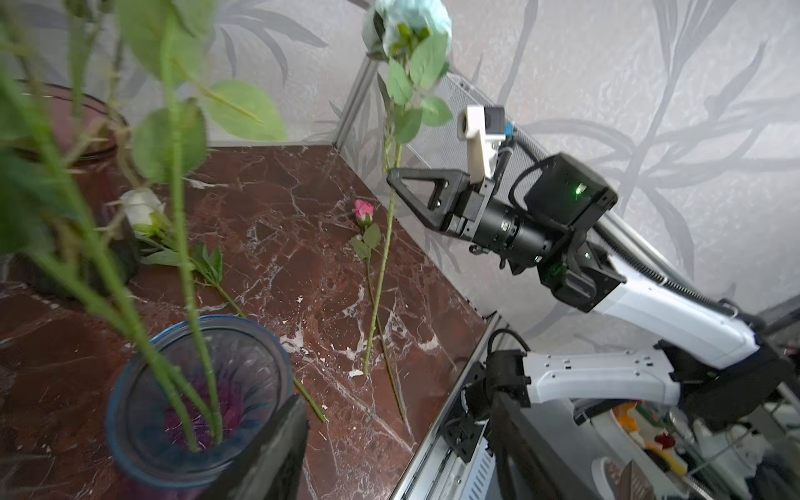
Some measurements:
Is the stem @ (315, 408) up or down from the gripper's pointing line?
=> Down
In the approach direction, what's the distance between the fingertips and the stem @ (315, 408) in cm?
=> 21.1 centimetres
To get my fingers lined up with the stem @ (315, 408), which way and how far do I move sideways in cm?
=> Left 12.0 centimetres
